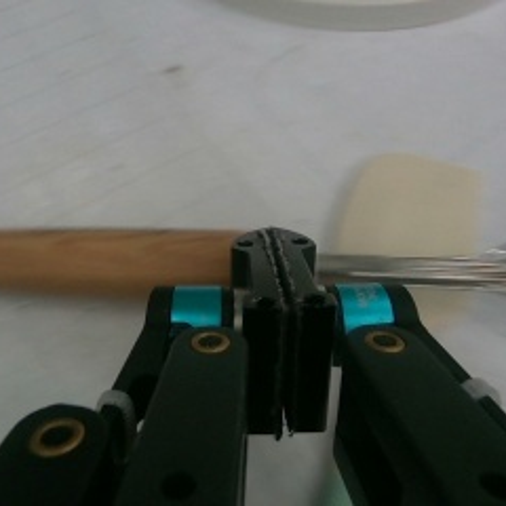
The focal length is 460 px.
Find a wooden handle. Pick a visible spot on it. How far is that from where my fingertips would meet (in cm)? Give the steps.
Where the fingertips would meet: pixel (258, 278), depth ~ 11.2 cm
Wooden handle: pixel (91, 262), depth ~ 12.2 cm
Forward = object depth - fingertip depth = 12.2 - 11.2 = 1.0 cm
Right of the fingertips ~ -4.3 cm
Down from the fingertips ~ -0.4 cm
Distance = sqrt(forward**2 + right**2 + down**2) = sqrt(1.0**2 + (-4.3)**2 + (-0.4)**2) = 4.4 cm
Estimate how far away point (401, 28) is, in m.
0.193
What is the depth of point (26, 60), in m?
0.184
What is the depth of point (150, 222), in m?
0.145
